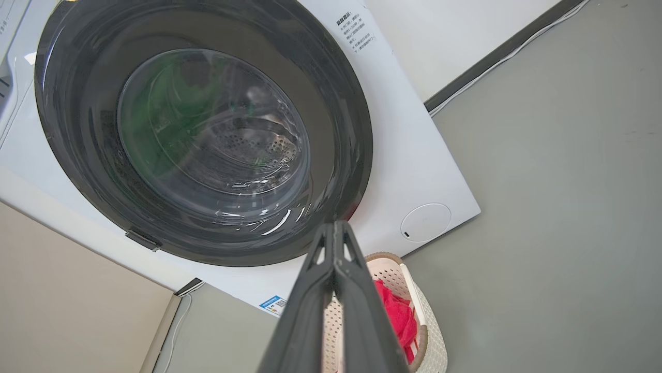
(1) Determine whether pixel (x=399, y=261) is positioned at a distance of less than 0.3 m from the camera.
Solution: No
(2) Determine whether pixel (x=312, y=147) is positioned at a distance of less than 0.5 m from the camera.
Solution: Yes
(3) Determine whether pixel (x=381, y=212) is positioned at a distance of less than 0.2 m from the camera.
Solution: No
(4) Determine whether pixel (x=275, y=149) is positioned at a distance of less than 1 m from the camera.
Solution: Yes
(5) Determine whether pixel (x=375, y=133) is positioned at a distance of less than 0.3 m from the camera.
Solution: No
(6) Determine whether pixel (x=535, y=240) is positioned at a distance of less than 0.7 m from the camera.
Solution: Yes
